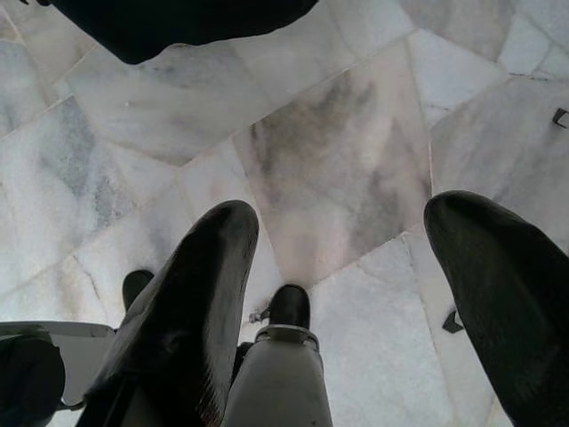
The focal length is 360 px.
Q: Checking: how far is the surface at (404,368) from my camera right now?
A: 63.0 cm
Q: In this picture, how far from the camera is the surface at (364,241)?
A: 64.8 cm
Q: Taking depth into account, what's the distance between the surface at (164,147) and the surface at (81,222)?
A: 21.3 cm
